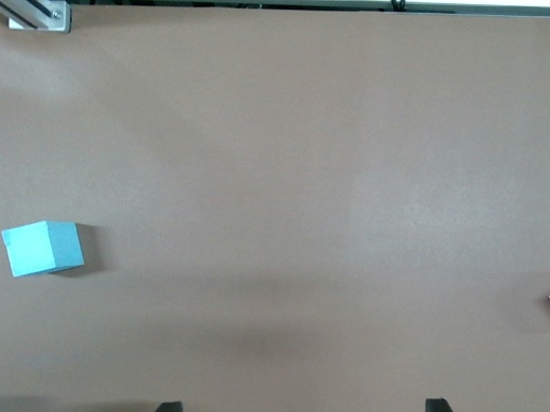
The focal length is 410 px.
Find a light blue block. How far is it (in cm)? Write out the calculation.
Pixel: (41, 248)
Opposite edges: (37, 222), (48, 272)
Span in pixels = √((48 - 37)² + (272 - 222)²) = 51 px
True span ≈ 6.4 cm
Depth = focal length × true span / span in pixels = 410 × 6.4 / 51 = 51.5 cm
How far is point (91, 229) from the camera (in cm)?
57.6
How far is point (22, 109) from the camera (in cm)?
57.5
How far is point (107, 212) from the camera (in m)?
0.57
